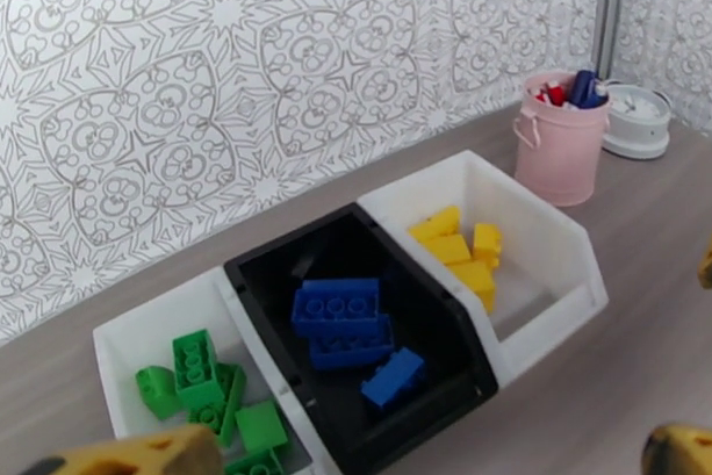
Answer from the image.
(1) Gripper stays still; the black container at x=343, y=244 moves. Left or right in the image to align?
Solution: right
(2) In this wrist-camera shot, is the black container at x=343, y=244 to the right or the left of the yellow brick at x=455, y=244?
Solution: left
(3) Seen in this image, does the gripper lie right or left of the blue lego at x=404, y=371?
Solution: right
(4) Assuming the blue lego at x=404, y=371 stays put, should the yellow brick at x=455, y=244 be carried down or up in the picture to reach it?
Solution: down
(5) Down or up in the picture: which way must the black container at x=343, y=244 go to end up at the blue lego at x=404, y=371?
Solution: down
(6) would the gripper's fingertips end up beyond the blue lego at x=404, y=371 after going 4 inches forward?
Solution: No
